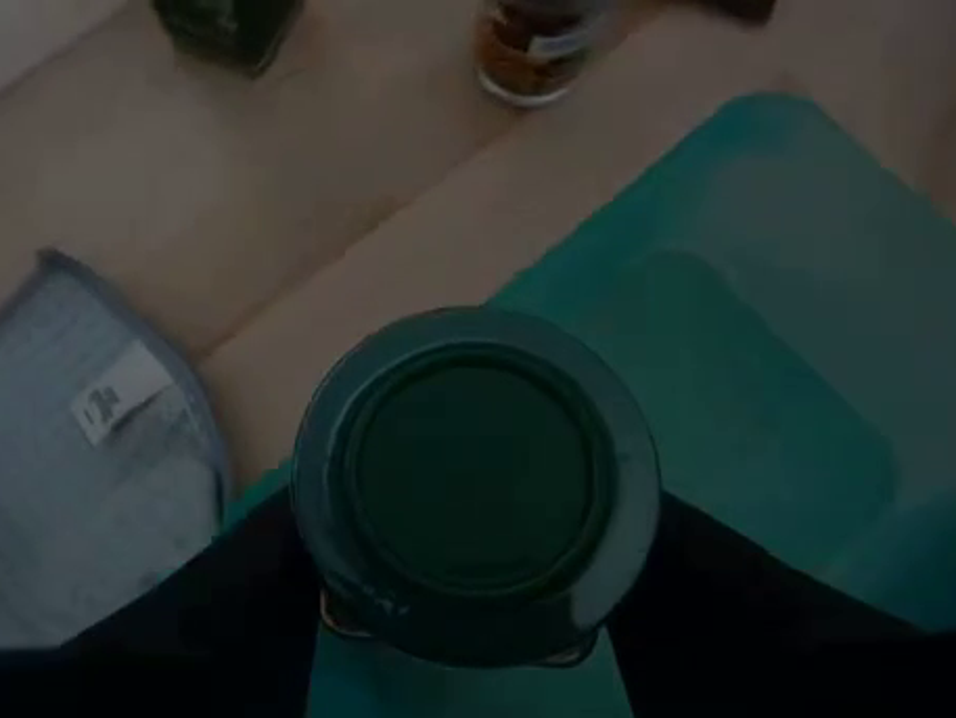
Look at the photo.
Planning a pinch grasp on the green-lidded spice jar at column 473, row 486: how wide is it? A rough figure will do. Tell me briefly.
About 41 millimeters, judging by the image.
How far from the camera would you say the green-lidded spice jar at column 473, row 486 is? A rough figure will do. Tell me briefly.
About 75 millimeters.
